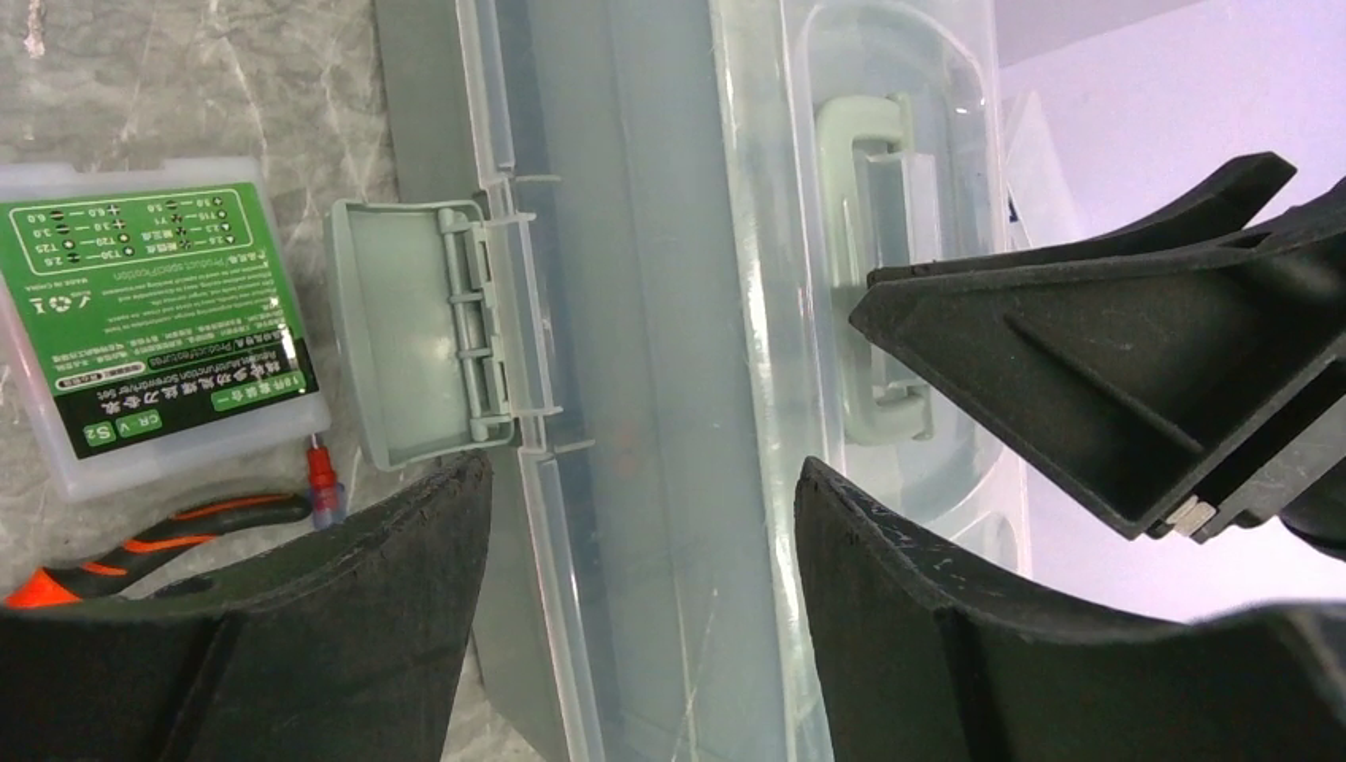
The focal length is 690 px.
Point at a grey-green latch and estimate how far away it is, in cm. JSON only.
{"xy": [408, 250], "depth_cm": 22.7}
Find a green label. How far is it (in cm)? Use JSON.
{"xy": [146, 286], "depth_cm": 22.7}
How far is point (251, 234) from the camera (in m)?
0.25
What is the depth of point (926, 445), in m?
0.24
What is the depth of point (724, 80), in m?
0.17
